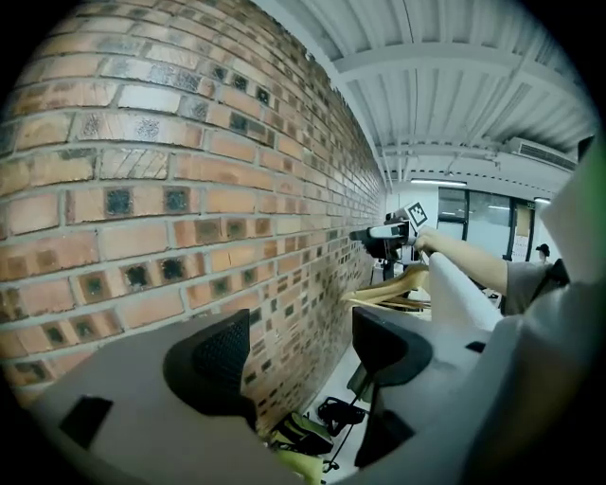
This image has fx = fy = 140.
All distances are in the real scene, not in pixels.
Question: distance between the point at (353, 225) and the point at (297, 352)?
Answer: Somewhere around 0.873 metres.

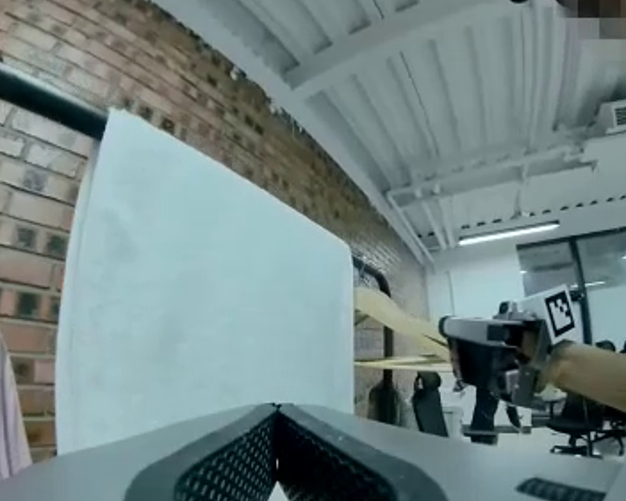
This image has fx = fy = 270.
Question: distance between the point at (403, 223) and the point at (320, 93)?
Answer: Somewhere around 1.762 metres.

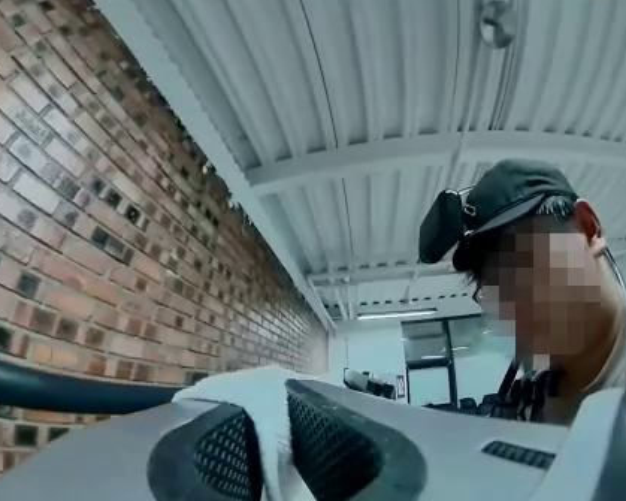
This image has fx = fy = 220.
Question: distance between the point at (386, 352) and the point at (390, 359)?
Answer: Somewhere around 0.154 metres.

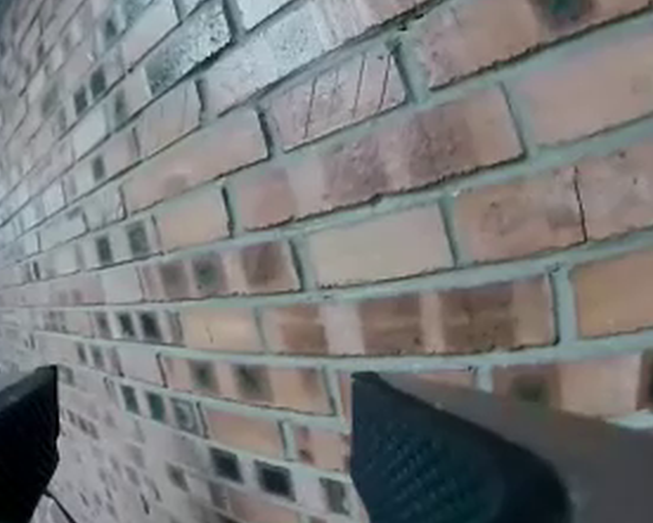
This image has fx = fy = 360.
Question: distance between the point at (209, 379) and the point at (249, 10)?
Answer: Somewhere around 0.401 metres.

